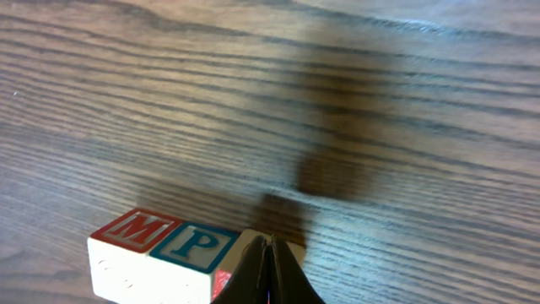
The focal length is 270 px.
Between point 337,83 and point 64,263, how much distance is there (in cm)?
20.2

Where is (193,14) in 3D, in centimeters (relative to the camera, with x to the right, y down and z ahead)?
(-3.0, -5.5, 11.0)

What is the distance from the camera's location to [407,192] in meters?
0.103

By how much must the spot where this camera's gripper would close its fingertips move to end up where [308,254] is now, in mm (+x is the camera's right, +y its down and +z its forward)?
(18, 12, 28)

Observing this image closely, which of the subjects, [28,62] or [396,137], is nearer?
[396,137]

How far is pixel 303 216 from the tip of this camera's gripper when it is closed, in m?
0.029

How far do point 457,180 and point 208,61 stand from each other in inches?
4.14

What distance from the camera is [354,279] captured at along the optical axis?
11.9cm

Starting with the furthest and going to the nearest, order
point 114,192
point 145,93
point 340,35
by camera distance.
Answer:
point 114,192, point 145,93, point 340,35

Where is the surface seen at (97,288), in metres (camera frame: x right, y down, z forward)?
(-0.078, 0.063, 0.125)

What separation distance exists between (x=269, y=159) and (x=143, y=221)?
2.82 inches

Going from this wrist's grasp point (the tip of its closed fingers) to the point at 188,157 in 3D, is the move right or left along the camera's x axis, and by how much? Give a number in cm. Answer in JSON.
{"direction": "left", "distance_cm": 3.7}

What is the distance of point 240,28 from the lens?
4.18 inches

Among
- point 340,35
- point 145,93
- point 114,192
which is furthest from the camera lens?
point 114,192

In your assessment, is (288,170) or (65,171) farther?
(65,171)

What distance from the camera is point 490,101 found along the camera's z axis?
8.8 centimetres

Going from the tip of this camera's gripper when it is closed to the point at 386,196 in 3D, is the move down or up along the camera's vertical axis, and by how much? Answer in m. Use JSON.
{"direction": "up", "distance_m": 0.017}

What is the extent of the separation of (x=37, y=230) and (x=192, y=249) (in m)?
0.132

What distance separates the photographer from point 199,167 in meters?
0.128

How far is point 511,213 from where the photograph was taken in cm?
9.5

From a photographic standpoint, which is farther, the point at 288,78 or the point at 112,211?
the point at 112,211

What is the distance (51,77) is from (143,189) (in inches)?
2.95

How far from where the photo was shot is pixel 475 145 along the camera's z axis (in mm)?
93

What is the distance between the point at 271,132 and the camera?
11.3 cm

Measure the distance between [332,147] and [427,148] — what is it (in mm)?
33

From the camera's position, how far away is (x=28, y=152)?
0.526 feet

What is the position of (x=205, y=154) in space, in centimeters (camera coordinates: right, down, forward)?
(-2.8, 0.2, 12.5)
